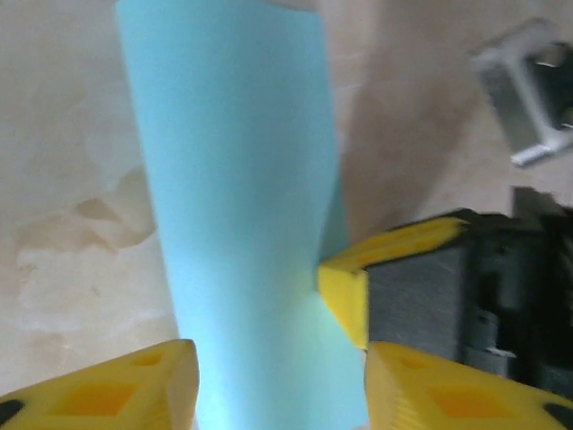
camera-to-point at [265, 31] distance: 158 mm
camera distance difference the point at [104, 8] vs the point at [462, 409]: 59 mm
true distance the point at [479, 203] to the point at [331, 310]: 116 mm
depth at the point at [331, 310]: 175 mm
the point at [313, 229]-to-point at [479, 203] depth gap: 51 mm
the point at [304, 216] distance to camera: 178 mm
